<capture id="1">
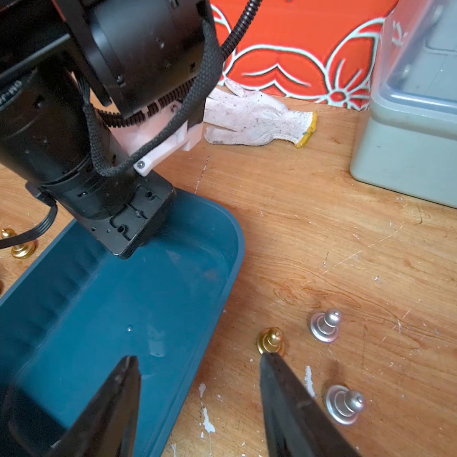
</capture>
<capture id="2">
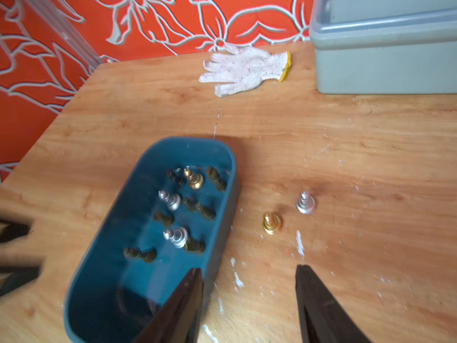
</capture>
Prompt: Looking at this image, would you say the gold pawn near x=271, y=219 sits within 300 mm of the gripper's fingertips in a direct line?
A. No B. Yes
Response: B

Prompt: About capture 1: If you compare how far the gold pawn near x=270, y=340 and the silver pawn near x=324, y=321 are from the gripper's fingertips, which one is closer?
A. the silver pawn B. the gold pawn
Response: B

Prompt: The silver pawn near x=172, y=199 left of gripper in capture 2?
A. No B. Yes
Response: B

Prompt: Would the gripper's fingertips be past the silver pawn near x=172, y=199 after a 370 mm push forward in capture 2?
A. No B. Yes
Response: B

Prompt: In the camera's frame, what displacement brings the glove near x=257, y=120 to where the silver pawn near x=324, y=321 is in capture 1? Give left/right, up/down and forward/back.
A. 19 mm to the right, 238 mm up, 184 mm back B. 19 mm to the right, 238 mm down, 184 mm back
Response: B

